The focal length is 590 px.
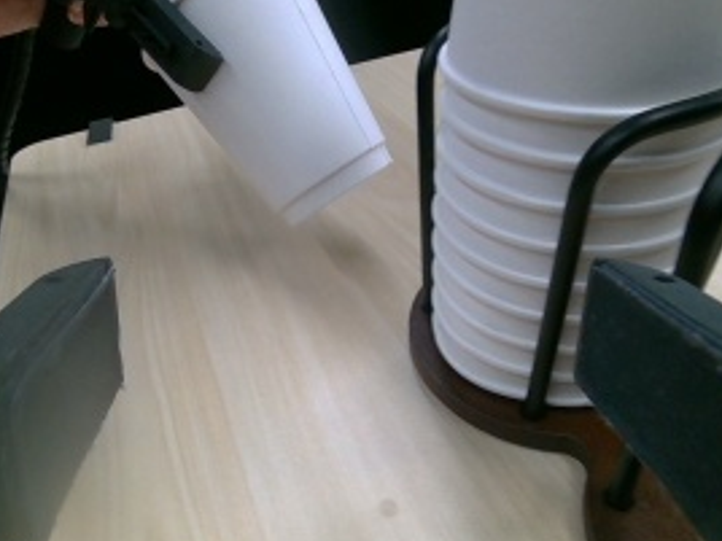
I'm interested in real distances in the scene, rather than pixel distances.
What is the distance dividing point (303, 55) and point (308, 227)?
0.379 feet

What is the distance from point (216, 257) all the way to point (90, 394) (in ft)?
0.805

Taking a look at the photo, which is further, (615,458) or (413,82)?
(413,82)

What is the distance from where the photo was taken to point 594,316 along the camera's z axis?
0.100 m

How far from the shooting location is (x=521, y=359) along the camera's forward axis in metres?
0.207

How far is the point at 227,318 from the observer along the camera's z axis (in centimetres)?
28.1

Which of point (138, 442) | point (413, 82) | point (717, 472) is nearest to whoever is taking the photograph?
point (717, 472)

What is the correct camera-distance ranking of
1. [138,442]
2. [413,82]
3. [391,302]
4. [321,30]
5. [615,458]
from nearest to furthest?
1. [615,458]
2. [138,442]
3. [321,30]
4. [391,302]
5. [413,82]

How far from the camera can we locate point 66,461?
0.073m

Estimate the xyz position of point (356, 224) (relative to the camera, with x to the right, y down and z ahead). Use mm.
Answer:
(-3, -26, 337)

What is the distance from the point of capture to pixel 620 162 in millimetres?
158

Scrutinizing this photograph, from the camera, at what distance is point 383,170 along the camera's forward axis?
38.2 centimetres

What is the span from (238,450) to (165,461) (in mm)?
29

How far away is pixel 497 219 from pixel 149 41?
6.49 inches

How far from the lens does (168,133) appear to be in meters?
0.452

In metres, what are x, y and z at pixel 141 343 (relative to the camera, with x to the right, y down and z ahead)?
(-0.105, 0.035, 0.271)

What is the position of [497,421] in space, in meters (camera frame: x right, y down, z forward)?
(0.048, 0.054, 0.219)

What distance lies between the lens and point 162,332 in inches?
10.85

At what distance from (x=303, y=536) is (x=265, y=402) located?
0.195 feet

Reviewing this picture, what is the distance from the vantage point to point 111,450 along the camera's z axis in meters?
0.225

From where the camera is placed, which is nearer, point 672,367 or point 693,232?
point 672,367
